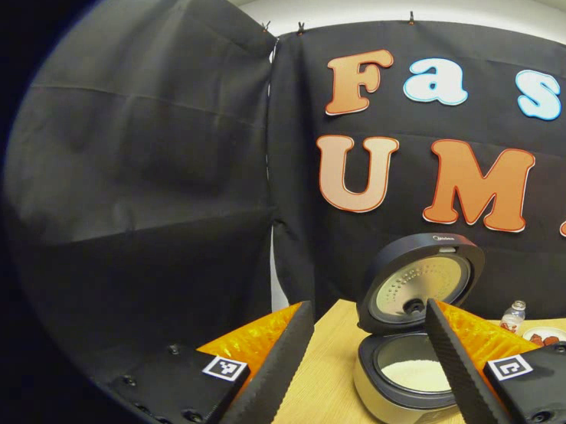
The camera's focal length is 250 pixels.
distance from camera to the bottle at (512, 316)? 35.5 cm
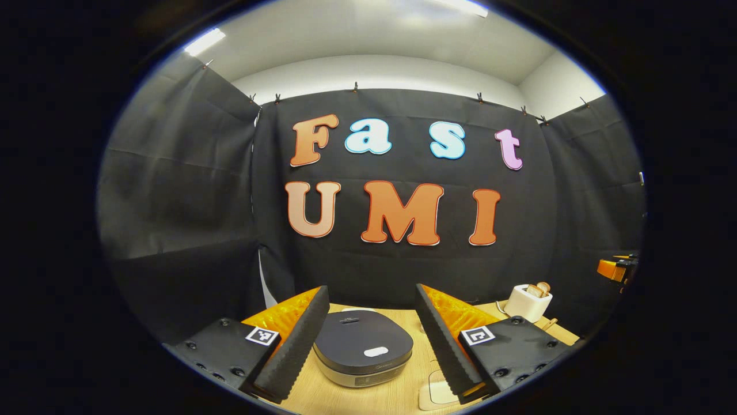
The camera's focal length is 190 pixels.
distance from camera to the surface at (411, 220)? 80.6 cm
